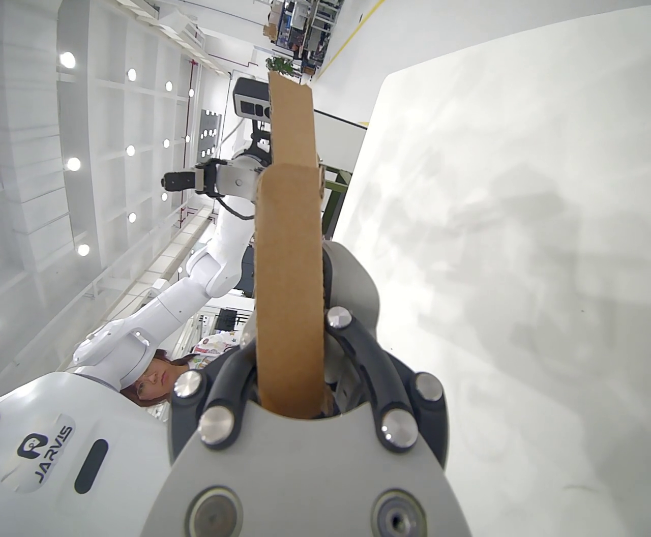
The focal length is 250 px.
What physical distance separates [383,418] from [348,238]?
1.833 ft

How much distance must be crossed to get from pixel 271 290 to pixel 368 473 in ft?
0.17

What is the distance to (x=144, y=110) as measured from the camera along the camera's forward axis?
4698 mm

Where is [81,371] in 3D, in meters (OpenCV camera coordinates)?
(-0.455, 0.228, 0.425)

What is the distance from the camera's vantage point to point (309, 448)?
0.06m

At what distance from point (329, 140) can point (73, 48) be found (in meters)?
4.30

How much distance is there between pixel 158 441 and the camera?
0.38m

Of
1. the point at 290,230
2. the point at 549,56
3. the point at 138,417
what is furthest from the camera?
the point at 138,417

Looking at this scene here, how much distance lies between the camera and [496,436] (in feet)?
0.62

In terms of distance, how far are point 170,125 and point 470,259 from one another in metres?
7.18

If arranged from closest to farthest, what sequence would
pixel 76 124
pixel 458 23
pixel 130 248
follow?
pixel 458 23
pixel 76 124
pixel 130 248

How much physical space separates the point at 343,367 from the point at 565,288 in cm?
19.1

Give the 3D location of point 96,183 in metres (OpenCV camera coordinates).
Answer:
(-3.957, -1.237, 4.090)

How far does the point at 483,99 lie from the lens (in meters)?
0.27

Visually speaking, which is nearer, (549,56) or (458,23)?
(549,56)

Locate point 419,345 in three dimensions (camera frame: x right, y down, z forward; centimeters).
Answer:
(13.1, 12.0, 30.9)

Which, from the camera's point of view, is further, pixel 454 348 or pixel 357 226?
pixel 357 226

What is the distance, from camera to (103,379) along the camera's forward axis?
0.43 m

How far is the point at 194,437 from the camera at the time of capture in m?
0.05

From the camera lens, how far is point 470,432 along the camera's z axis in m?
0.21

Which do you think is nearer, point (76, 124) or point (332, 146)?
point (332, 146)

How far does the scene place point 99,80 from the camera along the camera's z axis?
3.51 m

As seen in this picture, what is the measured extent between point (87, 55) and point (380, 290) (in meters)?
5.33
